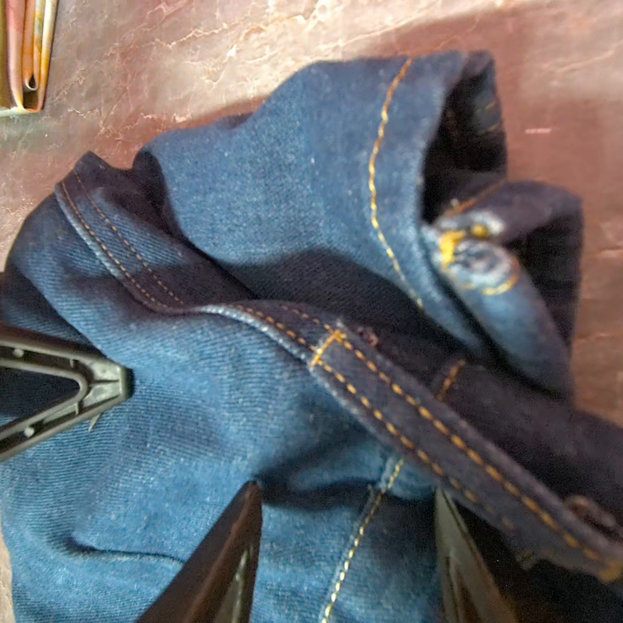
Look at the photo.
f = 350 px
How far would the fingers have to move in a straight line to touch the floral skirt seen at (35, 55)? 380 millimeters
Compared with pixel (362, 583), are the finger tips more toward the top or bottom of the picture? top
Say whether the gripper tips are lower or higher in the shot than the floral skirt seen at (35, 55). lower
